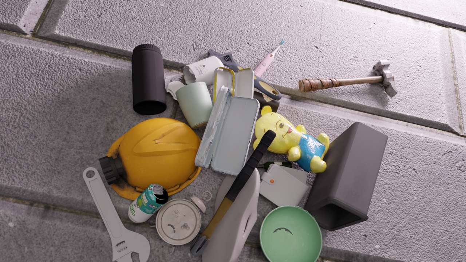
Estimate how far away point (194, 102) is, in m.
0.843
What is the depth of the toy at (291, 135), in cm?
90.1
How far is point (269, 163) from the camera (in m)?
0.889
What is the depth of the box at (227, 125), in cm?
82.7
